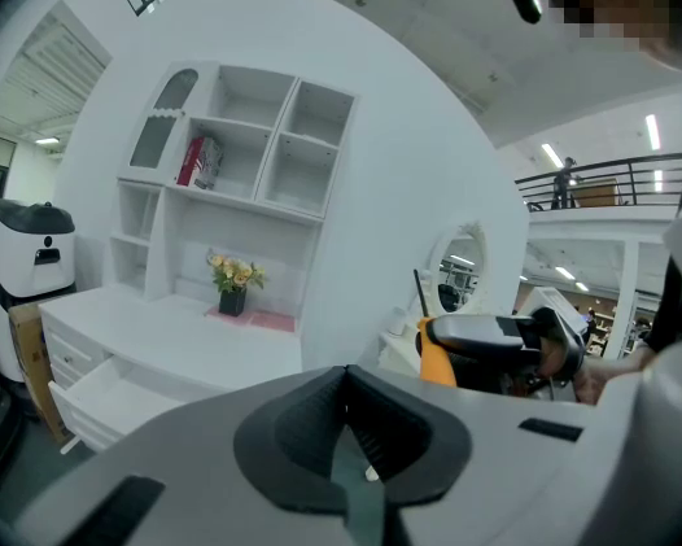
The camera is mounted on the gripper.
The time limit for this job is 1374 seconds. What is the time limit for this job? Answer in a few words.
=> 1374 seconds
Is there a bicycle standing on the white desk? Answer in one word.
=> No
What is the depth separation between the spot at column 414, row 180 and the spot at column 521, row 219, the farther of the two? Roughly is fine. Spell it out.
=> three hundred ten millimetres
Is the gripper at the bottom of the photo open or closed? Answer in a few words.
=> It is open
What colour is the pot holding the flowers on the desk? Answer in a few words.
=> Black
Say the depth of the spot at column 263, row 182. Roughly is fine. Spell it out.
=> seven hundred forty-five millimetres
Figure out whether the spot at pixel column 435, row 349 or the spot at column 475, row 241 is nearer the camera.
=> the spot at pixel column 435, row 349
